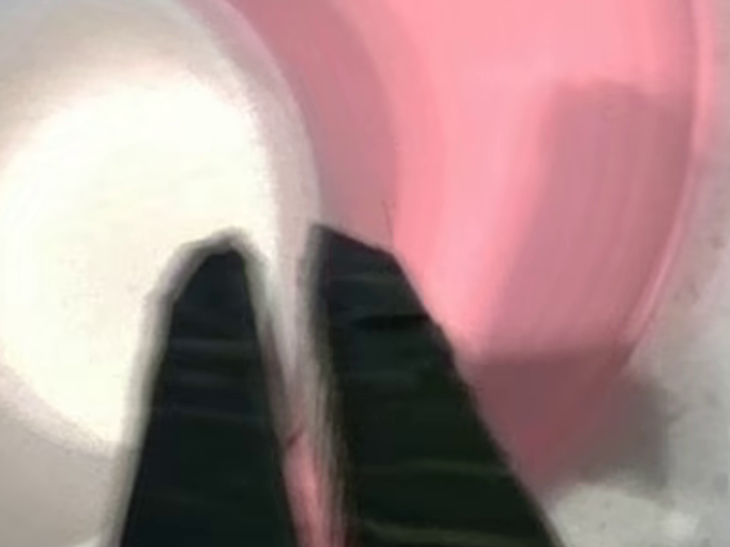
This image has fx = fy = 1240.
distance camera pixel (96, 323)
From where the picture was taken, pixel (96, 323) is about 0.256 meters away.

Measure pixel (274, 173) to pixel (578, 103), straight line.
Straight-line distance, pixel (274, 173) to pixel (578, 103): 0.060 meters.

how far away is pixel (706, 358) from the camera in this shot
In camera coordinates, pixel (706, 358) has a depth of 0.231 meters.

